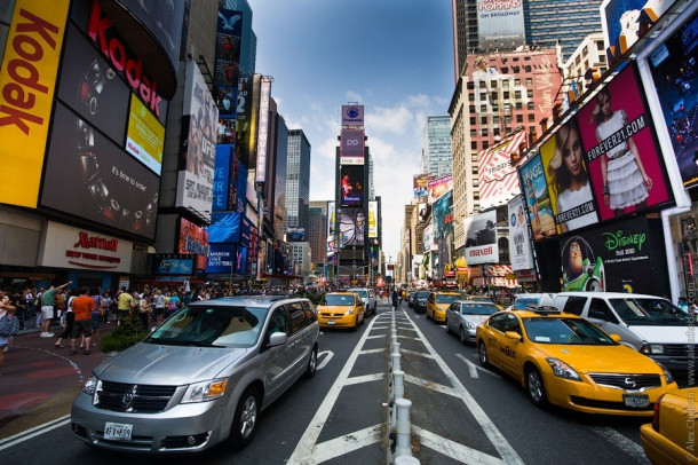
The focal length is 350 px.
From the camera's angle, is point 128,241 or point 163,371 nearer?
point 163,371

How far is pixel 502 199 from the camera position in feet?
155

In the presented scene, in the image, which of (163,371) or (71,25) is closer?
(163,371)

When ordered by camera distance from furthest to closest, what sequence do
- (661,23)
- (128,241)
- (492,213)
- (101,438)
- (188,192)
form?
(492,213) → (188,192) → (128,241) → (661,23) → (101,438)

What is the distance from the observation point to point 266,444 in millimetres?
4285

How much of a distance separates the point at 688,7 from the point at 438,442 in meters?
17.6

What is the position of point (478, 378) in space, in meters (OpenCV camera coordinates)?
(2.87, 3.22, 7.62)

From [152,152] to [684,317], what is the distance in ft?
108

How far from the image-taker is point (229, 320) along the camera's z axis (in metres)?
5.34

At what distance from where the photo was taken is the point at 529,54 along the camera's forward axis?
79.6 m

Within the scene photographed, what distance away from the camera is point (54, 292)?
40.7 feet

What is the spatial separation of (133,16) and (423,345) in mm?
25257

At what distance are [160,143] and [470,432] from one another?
108 feet

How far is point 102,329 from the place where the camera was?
1566cm

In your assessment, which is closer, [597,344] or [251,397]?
[251,397]

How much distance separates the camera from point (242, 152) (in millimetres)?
77688

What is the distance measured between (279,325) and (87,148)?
20.4 metres

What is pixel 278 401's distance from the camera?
5949 millimetres

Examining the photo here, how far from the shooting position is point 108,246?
76.8 feet

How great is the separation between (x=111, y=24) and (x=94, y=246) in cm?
1409

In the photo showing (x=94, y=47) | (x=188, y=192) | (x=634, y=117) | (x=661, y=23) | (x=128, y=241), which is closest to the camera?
(x=661, y=23)

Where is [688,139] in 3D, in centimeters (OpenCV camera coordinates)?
(1368, -376, 1391)

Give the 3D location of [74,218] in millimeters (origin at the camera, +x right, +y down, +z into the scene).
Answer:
(-15015, -784, 18906)
